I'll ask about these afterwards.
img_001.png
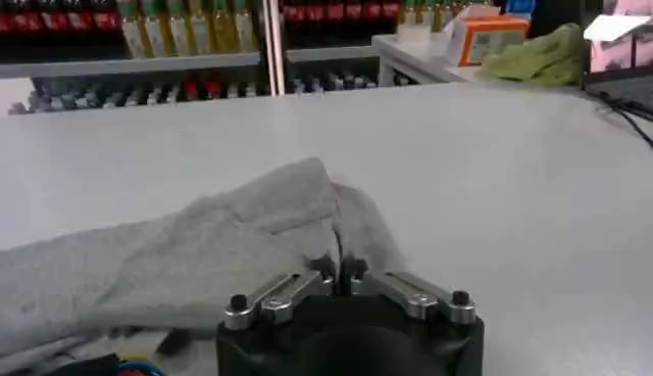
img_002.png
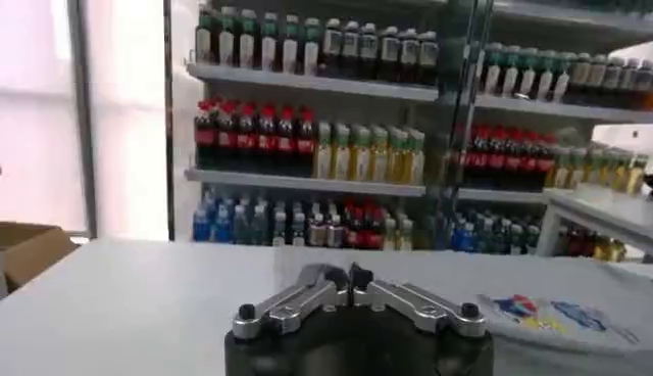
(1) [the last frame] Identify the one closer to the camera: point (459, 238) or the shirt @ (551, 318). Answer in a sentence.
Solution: In the depth comparison of point (459, 238) and the shirt @ (551, 318), the closer one is the shirt @ (551, 318).
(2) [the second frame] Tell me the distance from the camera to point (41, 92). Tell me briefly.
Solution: The camera's distance to point (41, 92) comes out to 165.5 centimeters.
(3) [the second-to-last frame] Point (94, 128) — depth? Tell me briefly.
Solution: The camera is separated from point (94, 128) by 45.1 centimeters.
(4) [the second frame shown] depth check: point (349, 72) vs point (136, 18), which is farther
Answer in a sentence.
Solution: Between point (349, 72) and point (136, 18), the more distant from the lens is point (136, 18).
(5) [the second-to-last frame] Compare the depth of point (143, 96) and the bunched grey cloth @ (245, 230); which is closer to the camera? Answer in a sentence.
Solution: Checking point (143, 96) against the bunched grey cloth @ (245, 230), the one with less depth is the bunched grey cloth @ (245, 230).
